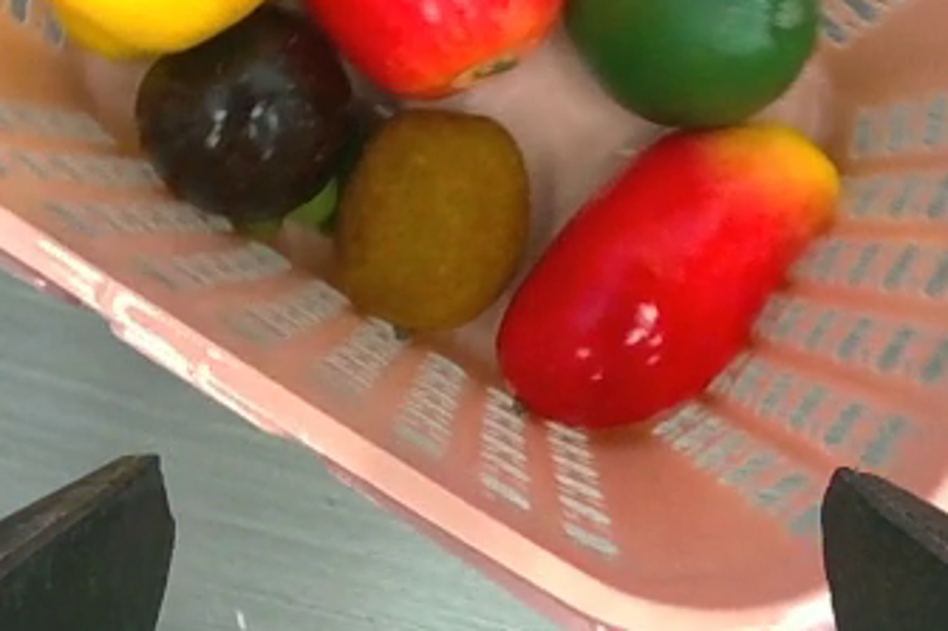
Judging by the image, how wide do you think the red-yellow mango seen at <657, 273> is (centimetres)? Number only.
6.3
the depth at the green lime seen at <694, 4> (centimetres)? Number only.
29.5
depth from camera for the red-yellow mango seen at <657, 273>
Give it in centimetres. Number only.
32.3
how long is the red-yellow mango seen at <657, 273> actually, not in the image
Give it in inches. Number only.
4.4
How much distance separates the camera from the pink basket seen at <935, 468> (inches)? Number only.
8.7
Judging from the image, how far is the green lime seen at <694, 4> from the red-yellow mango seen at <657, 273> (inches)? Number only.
3.0
